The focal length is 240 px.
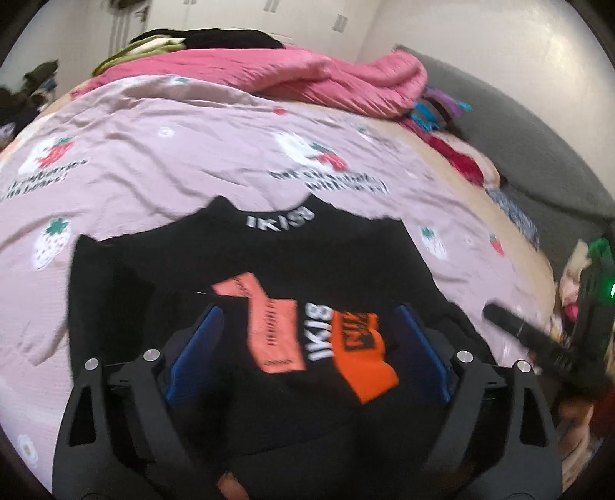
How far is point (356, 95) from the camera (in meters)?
0.91

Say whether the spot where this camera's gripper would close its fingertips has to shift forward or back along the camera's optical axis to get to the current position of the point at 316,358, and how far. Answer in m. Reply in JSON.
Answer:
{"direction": "forward", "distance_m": 0.045}

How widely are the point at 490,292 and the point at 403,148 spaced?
545 millimetres

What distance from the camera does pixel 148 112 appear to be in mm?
356

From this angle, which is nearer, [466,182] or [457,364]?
[457,364]

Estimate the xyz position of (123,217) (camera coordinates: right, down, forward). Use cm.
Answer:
(-21.3, -3.2, 21.2)

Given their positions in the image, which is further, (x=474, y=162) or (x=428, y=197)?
(x=474, y=162)

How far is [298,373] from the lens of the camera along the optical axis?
0.16 metres

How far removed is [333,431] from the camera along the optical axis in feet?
0.46

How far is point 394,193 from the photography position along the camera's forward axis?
451mm

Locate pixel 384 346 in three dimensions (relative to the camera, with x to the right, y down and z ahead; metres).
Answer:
(0.072, 0.094, 0.198)

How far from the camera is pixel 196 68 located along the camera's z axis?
0.51 metres

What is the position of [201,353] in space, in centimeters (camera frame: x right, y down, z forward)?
(-4.4, 4.5, 8.4)

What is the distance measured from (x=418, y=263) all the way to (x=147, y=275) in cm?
32.2

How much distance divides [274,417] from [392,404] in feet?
0.33

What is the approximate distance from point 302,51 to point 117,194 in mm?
890

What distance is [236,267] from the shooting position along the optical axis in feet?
0.72

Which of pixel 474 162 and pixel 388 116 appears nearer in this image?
pixel 474 162

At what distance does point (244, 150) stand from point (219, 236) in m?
0.22

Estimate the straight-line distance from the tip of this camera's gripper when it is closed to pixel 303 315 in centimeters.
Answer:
7.6

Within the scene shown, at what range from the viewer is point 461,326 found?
25.6 centimetres

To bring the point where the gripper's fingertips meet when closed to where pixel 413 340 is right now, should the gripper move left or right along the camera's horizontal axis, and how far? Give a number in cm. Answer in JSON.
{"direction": "right", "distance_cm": 4.3}

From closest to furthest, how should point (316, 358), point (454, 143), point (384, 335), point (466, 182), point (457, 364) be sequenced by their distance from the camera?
point (457, 364) → point (316, 358) → point (384, 335) → point (466, 182) → point (454, 143)

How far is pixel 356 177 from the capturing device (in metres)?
0.44

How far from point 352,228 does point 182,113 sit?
1.396 ft

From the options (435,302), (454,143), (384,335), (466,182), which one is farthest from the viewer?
(454,143)

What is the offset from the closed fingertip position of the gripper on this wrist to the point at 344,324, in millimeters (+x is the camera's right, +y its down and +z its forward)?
(34, 37, 74)
